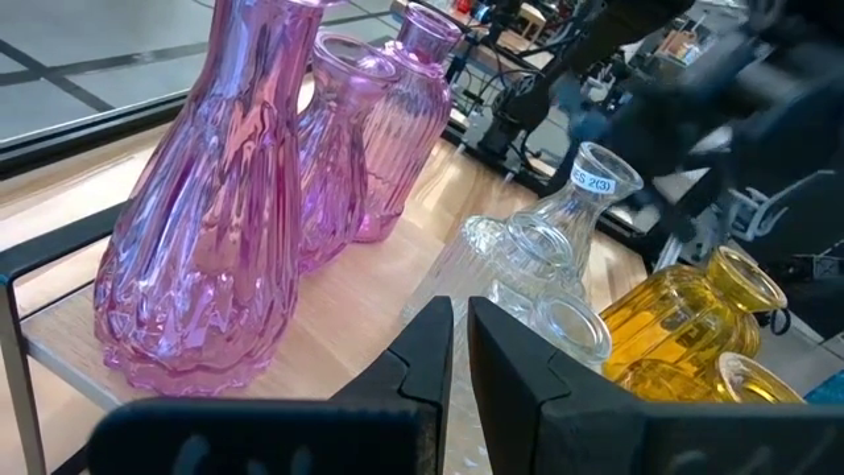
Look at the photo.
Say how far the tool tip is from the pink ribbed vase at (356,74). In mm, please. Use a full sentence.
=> The gap between the jaw tips and the pink ribbed vase at (356,74) is about 111 millimetres.
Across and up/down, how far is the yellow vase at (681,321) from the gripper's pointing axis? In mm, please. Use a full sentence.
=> To line the gripper up with the yellow vase at (681,321) in its own frame, it should move 108 millimetres right and 46 millimetres down.
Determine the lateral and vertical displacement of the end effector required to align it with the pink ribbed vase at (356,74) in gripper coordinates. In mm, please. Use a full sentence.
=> To line the gripper up with the pink ribbed vase at (356,74) in its own frame, it should move 38 millimetres left and 60 millimetres up.
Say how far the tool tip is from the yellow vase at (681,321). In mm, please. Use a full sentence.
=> The gap between the jaw tips and the yellow vase at (681,321) is about 140 millimetres.
